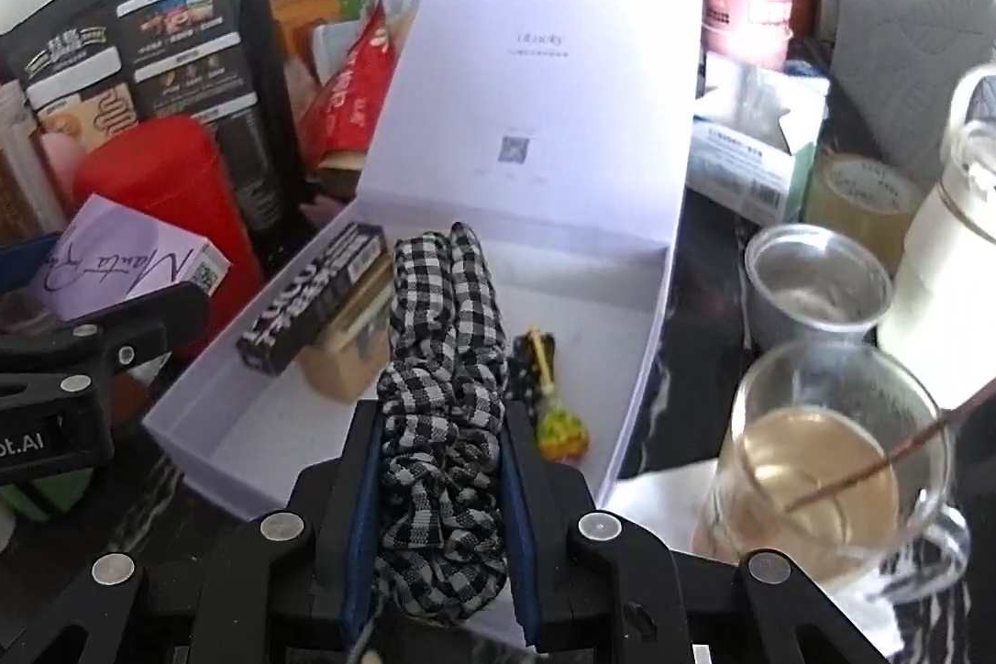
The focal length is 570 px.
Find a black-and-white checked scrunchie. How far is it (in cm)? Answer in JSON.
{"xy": [444, 563], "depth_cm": 9.4}
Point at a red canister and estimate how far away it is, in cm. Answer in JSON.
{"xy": [164, 170], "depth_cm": 30.4}
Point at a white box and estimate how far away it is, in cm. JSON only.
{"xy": [551, 46], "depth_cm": 37.0}
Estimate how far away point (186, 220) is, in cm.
32.2
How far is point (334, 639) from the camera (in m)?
0.062
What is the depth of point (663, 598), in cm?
5.8
